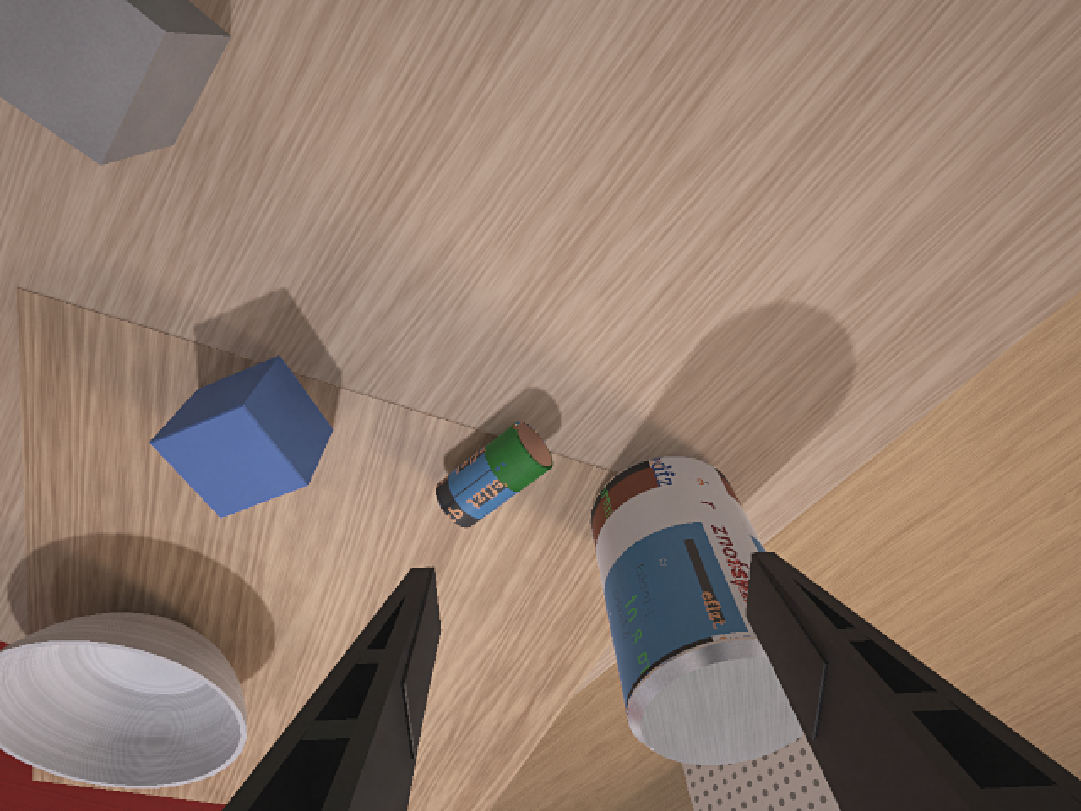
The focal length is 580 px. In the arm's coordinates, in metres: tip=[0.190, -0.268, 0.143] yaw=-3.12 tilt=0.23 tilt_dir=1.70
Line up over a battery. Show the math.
Battery: pixel (494, 475)
Going straight down, the gripper lands at: (543, 300)
Offset right in the picture ≈ -0.026 m
Offset up in the picture ≈ -0.069 m
Picture right, in the arm's axes = (cos(yaw), sin(yaw)) = (cos(-3.12), sin(-3.12)) = (-1.000, -0.022)
Picture up, in the arm's axes = (-sin(yaw), cos(yaw)) = (0.022, -1.000)
Move = offset right * picture right + offset up * picture up = -0.026 * (-1.000, -0.022) + (-0.069) * (0.022, -1.000) = (0.024, 0.070) m
Target = tip + move = (0.190, -0.268) + (0.024, 0.070) = (0.214, -0.198) m
Length of the move = sqrt(0.024^2 + 0.070^2) = 0.074 m
Lined up to begin with (within 0.02 m)? 0.074 >= 0.02, so no
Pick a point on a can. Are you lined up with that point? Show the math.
Can: pixel (686, 614)
Going straight down, the gripper lands at: (543, 300)
Offset right in the picture ≈ 0.041 m
Offset up in the picture ≈ -0.083 m
Picture right, in the arm's axes = (cos(yaw), sin(yaw)) = (cos(-3.12), sin(-3.12)) = (-1.000, -0.022)
Picture up, in the arm's axes = (-sin(yaw), cos(yaw)) = (0.022, -1.000)
Move = offset right * picture right + offset up * picture up = 0.041 * (-1.000, -0.022) + (-0.083) * (0.022, -1.000) = (-0.043, 0.082) m
Target = tip + move = (0.190, -0.268) + (-0.043, 0.082) = (0.147, -0.186) m
Length of the move = sqrt((-0.043)^2 + 0.082^2) = 0.093 m
Lined up (within 0.02 m)? 0.093 >= 0.02, so no
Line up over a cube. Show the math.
Cube: pixel (245, 438)
Going straight down, the gripper lands at: (543, 300)
Offset right in the picture ≈ -0.115 m
Offset up in the picture ≈ -0.032 m
Picture right, in the arm's axes = (cos(yaw), sin(yaw)) = (cos(-3.12), sin(-3.12)) = (-1.000, -0.022)
Picture up, in the arm's axes = (-sin(yaw), cos(yaw)) = (0.022, -1.000)
Move = offset right * picture right + offset up * picture up = -0.115 * (-1.000, -0.022) + (-0.032) * (0.022, -1.000) = (0.114, 0.035) m
Target = tip + move = (0.190, -0.268) + (0.114, 0.035) = (0.304, -0.233) m
Length of the move = sqrt(0.114^2 + 0.035^2) = 0.119 m
Lined up to begin with (within 0.02 m)? 0.119 >= 0.02, so no
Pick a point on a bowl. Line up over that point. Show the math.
Bowl: pixel (120, 702)
Going straight down, the gripper lands at: (543, 300)
Offset right in the picture ≈ -0.258 m
Offset up in the picture ≈ -0.232 m
Picture right, in the arm's axes = (cos(yaw), sin(yaw)) = (cos(-3.12), sin(-3.12)) = (-1.000, -0.022)
Picture up, in the arm's axes = (-sin(yaw), cos(yaw)) = (0.022, -1.000)
Move = offset right * picture right + offset up * picture up = -0.258 * (-1.000, -0.022) + (-0.232) * (0.022, -1.000) = (0.253, 0.238) m
Target = tip + move = (0.190, -0.268) + (0.253, 0.238) = (0.443, -0.030) m
Length of the move = sqrt(0.253^2 + 0.238^2) = 0.347 m
Lined up to begin with (within 0.02 m)? 0.347 >= 0.02, so no
